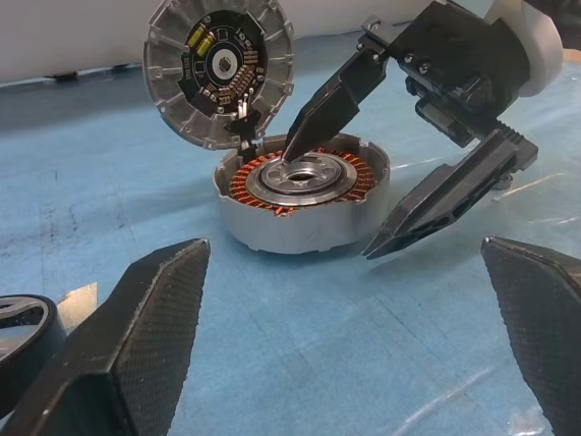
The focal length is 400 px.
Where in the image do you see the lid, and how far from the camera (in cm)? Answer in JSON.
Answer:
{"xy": [219, 59], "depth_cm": 22.0}

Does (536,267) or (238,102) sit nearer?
(536,267)

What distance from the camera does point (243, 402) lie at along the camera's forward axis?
0.141 metres

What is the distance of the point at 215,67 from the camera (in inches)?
8.67

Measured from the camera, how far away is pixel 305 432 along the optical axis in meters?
0.131

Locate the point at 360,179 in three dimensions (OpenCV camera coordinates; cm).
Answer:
(3.7, -2.0, 21.1)

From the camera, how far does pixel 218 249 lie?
0.712 feet

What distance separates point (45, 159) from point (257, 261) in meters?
0.245

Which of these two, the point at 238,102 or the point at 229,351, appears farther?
the point at 238,102

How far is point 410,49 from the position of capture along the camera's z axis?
177mm

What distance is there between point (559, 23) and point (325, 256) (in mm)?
135

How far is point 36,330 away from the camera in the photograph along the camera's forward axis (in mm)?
153

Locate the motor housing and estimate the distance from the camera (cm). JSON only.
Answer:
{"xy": [301, 199], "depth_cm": 19.7}

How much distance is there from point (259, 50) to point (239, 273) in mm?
128

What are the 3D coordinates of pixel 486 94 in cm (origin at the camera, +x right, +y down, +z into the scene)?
(8.3, -5.2, 16.6)

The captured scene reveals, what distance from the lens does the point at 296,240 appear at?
0.190 m

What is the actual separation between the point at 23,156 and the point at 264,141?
0.238m

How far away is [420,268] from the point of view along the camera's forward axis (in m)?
0.193

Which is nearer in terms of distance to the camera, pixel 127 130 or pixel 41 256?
pixel 41 256
